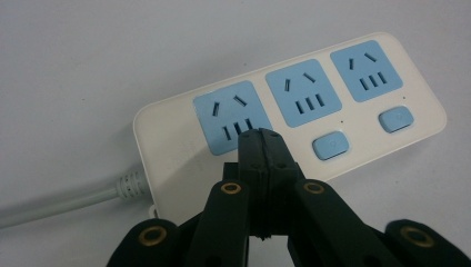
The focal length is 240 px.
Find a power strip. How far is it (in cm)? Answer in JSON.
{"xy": [343, 98], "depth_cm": 13.5}
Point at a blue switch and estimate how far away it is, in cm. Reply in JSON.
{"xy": [397, 119], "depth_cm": 13.2}
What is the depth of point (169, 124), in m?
0.124
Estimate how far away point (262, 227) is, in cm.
7.9
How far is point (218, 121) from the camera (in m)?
0.126
